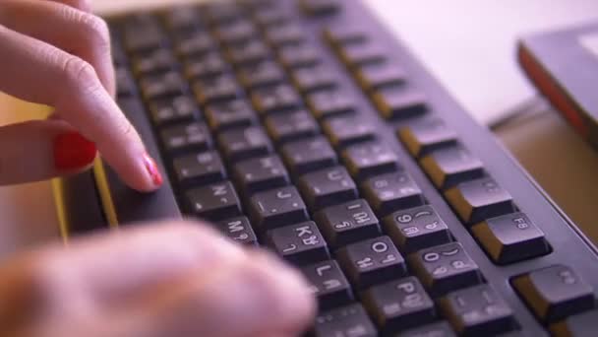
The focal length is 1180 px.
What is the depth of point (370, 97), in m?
0.332
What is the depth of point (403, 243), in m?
0.272
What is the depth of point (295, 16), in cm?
37.7
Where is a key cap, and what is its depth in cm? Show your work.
Location: (555, 293)
Edges: (512, 285), (594, 299)
Size in pixels = sqrt((594 - 512)^2 + (299 - 285)^2) = 83 px
Real size: about 1.8 cm
Depth = focal length * real size / size in pixels = 1180 * 1.8 / 83 = 25.6 cm
